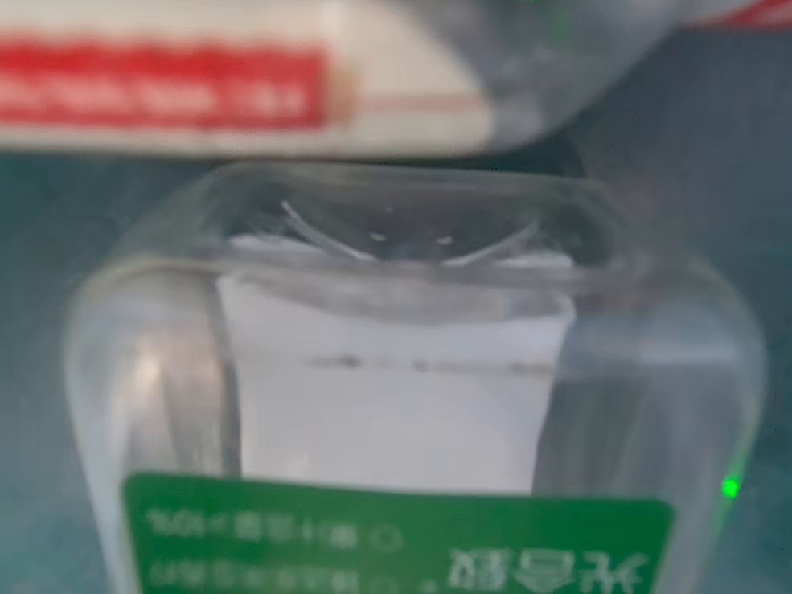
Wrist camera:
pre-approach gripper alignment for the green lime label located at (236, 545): 0.013 metres left and 0.042 metres up
